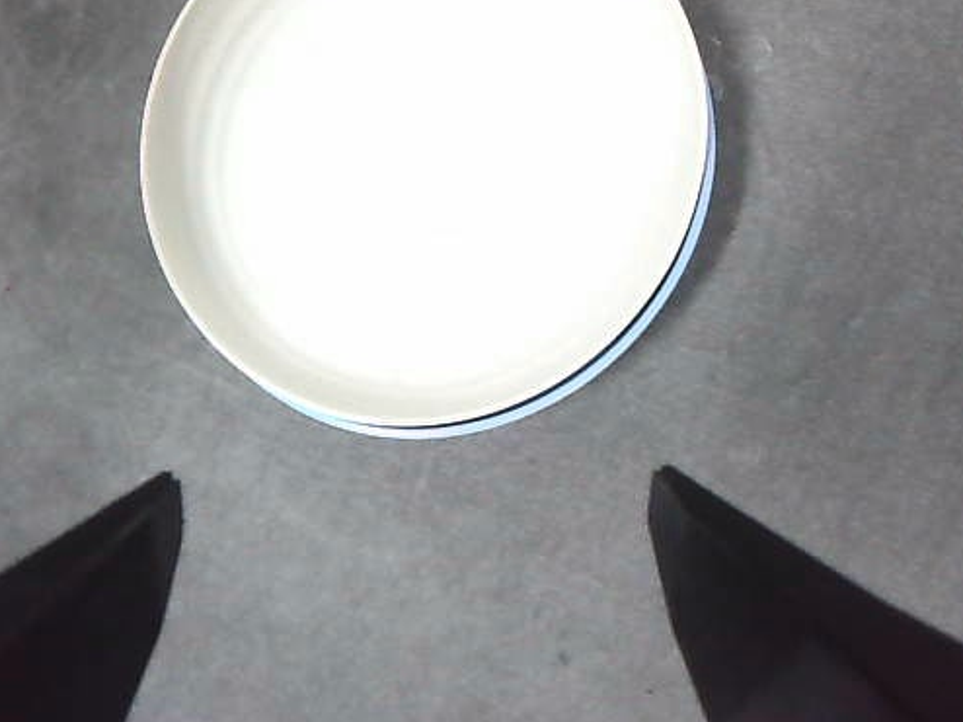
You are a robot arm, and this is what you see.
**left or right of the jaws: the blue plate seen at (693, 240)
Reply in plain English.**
Horizontally, the blue plate seen at (693, 240) is offset from the gripper to the right.

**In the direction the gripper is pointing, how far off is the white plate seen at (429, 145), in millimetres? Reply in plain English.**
The white plate seen at (429, 145) lies ahead of the gripper tips, along the gripper axis, by 234 millimetres.

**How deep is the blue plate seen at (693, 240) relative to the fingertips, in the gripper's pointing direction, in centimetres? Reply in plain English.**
The blue plate seen at (693, 240) lies ahead of the gripper tips, along the gripper axis, by 17.1 centimetres.

